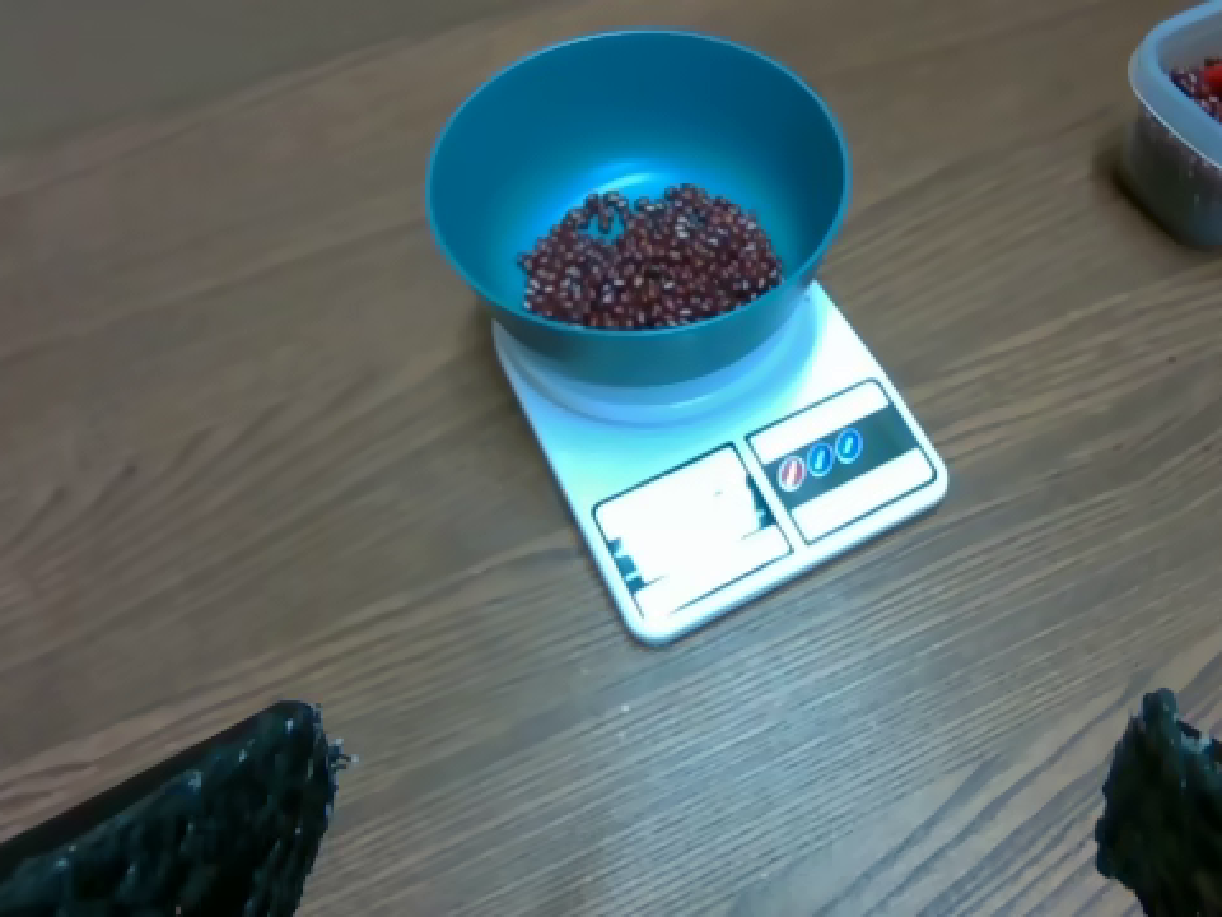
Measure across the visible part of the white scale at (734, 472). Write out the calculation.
Physical size ≈ 15.1 cm
Opposite edges: (563, 493), (861, 344)
Size in pixels = √((861 − 563)² + (493 − 344)²) = 333 px
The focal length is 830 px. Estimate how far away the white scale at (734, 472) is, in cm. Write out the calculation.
Distance from the camera = focal length × physical size ÷ size in pixels = 830 × 15.1 ÷ 333 = 37.6 cm
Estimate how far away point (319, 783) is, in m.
0.096
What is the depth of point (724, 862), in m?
0.303
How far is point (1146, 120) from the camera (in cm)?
41.6
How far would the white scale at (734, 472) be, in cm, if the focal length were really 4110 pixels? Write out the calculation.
Distance from the camera = focal length × physical size ÷ size in pixels = 4110 × 15.1 ÷ 333 = 186.4 cm
